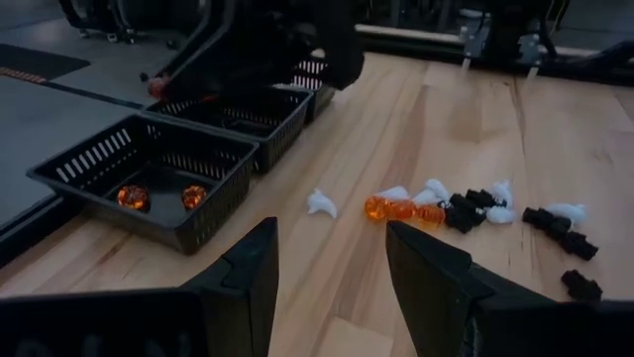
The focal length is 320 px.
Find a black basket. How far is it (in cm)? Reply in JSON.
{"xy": [151, 154], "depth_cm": 34.0}
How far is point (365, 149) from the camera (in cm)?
36.6
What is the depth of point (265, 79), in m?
0.204
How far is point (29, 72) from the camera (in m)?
2.674
